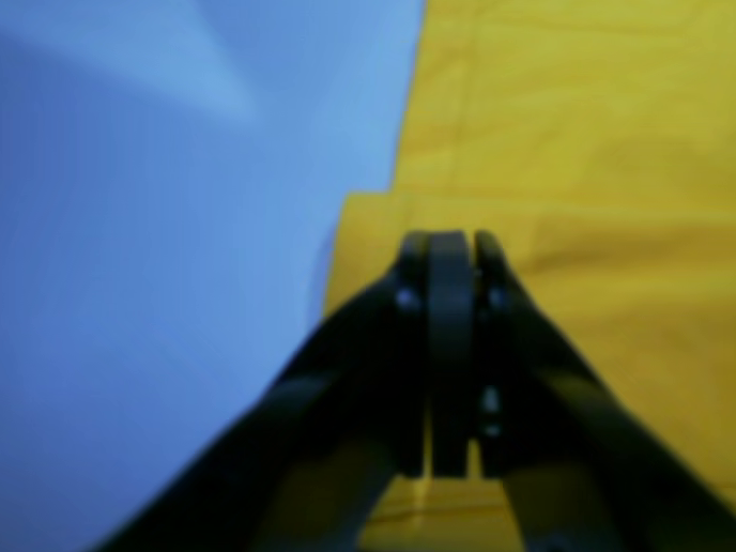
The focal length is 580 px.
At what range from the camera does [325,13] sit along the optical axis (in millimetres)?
258

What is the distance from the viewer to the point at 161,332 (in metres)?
0.19

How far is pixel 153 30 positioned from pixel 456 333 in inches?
9.15

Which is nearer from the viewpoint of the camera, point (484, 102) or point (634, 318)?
point (634, 318)

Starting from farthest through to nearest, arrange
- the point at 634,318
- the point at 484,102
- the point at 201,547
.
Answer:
the point at 484,102 > the point at 634,318 > the point at 201,547

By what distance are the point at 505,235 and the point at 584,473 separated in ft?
0.43

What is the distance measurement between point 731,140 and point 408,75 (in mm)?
123

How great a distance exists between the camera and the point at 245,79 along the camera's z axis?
9.64 inches

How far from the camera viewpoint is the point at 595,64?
21.9 centimetres

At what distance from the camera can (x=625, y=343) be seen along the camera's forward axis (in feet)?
0.53

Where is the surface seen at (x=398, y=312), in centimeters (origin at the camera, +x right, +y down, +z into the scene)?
(0.5, 0.6, 9.4)

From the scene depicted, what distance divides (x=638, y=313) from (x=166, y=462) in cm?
14.3

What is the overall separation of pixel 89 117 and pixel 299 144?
87 millimetres

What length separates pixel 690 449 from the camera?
0.475ft

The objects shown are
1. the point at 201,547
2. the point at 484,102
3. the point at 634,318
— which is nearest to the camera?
the point at 201,547

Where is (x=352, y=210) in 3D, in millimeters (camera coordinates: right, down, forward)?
(-4, -22, 203)

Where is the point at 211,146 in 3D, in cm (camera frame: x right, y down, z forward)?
(-5.7, -4.8, 22.9)

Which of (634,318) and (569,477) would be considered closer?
(569,477)

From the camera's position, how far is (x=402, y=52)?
0.787 feet

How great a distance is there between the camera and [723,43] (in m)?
0.21

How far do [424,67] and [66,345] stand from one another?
0.16 metres

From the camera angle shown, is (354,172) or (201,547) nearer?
(201,547)

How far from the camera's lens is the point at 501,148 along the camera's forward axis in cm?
20.6
